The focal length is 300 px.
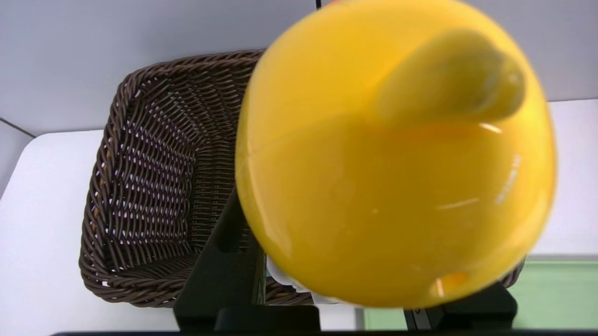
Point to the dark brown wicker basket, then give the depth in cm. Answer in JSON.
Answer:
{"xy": [140, 186], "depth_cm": 26.5}

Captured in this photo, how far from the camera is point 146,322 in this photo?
287 millimetres

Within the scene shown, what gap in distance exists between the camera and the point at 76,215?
0.35 metres

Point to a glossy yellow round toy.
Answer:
[397,154]

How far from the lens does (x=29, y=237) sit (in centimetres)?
34.7

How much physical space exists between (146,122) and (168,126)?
0.03 metres

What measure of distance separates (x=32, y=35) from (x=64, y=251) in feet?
0.73

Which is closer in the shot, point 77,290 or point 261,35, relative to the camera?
point 261,35

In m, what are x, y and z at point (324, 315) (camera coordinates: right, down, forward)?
(0.024, 0.131, 0.268)

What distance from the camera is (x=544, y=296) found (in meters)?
0.25

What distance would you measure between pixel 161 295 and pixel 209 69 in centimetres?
18.6

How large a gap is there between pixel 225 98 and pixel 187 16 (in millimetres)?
79

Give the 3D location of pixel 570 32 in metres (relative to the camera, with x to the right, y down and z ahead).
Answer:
(0.222, -0.112, 0.243)

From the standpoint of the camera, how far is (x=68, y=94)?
1.100ft

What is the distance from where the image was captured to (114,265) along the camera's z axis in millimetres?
219

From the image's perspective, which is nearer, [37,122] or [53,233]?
[53,233]

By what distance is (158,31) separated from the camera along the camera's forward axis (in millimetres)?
254

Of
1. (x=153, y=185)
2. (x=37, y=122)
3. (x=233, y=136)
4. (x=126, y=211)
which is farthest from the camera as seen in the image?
(x=37, y=122)

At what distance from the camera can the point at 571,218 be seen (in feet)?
0.90
